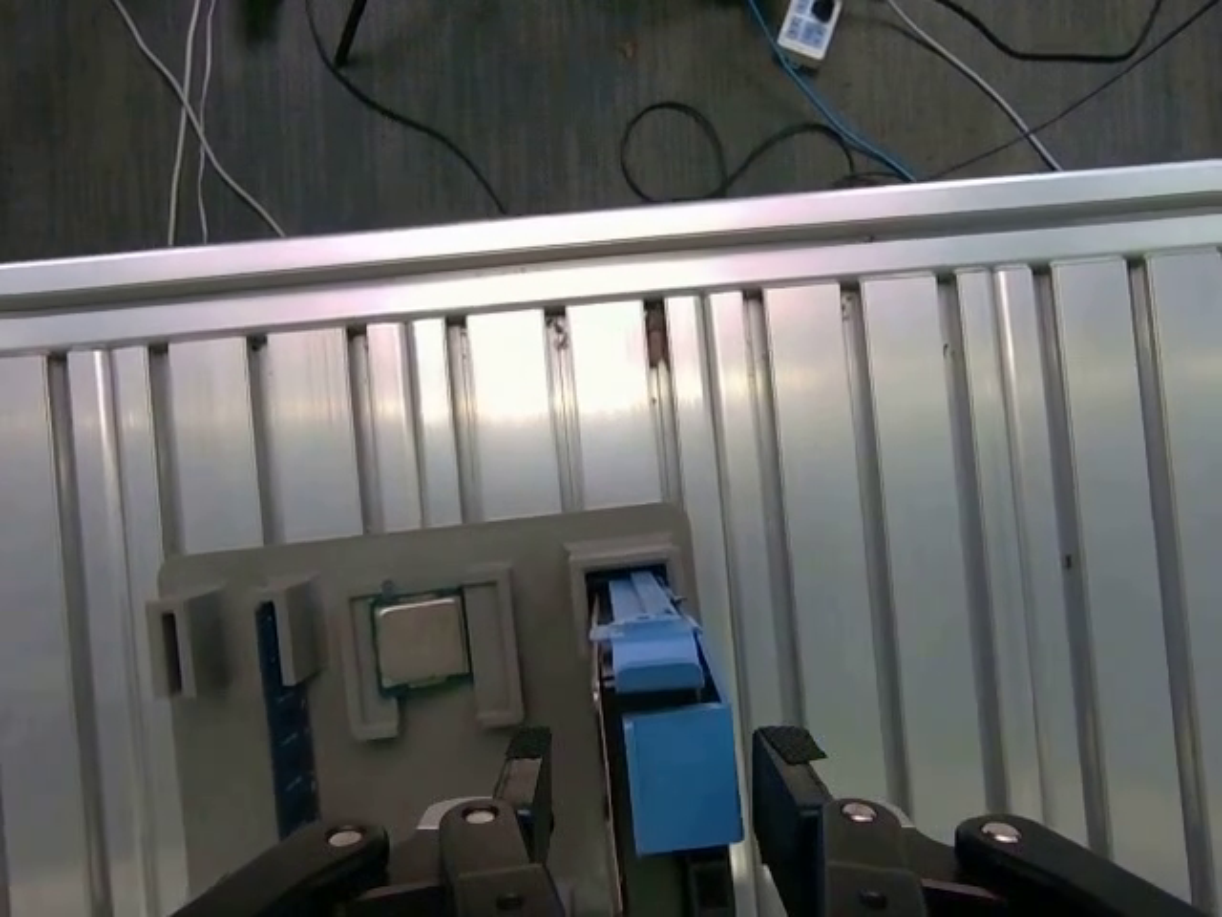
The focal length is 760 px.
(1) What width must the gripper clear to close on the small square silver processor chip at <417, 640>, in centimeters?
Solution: That'd be about 3.2 cm.
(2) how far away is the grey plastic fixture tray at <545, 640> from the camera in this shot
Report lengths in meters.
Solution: I'd say 0.291 m.
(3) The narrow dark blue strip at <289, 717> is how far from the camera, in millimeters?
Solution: 277 mm, roughly.
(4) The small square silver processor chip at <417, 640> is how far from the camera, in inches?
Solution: Depth: 11.1 in.
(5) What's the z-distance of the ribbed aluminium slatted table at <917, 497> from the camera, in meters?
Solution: I'd estimate 0.307 m.
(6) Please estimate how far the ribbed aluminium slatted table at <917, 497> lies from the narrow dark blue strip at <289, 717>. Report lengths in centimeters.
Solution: ~25.7 cm
